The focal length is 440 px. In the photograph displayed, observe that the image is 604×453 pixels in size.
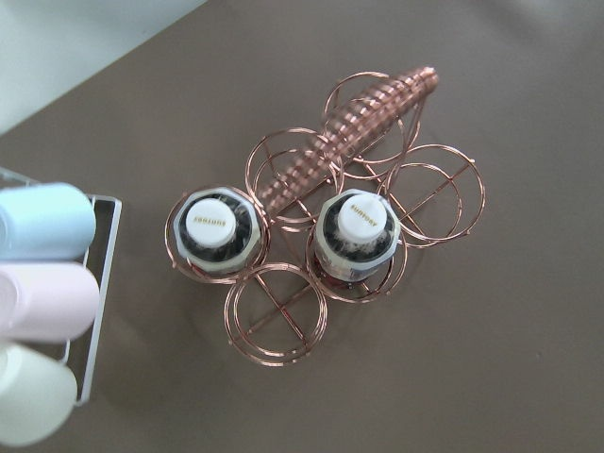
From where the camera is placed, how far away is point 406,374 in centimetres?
47.1

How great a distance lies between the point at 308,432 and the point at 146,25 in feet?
1.930

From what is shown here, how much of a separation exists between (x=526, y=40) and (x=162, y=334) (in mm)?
547

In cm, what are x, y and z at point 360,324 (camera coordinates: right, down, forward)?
(6.4, 10.4, 47.9)

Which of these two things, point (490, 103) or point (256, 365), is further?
point (490, 103)

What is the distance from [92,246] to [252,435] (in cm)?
26.8

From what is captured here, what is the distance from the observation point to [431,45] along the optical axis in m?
0.528

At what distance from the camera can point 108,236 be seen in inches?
19.25

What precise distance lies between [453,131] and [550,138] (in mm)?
114

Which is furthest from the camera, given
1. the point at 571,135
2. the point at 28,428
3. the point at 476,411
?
the point at 571,135

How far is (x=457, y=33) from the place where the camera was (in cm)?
53.0

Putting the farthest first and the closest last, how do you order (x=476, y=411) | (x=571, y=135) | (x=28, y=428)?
(x=571, y=135)
(x=476, y=411)
(x=28, y=428)

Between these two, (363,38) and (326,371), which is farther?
(363,38)

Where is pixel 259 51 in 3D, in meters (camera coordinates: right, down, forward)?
(-0.052, -0.213, 0.526)

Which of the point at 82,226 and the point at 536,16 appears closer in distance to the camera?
the point at 82,226

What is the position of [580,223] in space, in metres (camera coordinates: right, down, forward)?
(0.316, -0.007, 0.497)

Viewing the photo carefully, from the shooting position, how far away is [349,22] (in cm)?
53.2

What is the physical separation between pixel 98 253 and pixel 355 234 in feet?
1.073

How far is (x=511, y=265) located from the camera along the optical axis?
1.605 feet

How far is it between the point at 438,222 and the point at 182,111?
12.67 inches

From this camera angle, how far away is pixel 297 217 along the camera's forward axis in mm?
497

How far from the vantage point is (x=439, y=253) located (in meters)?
0.491

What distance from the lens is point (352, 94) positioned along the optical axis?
0.518m
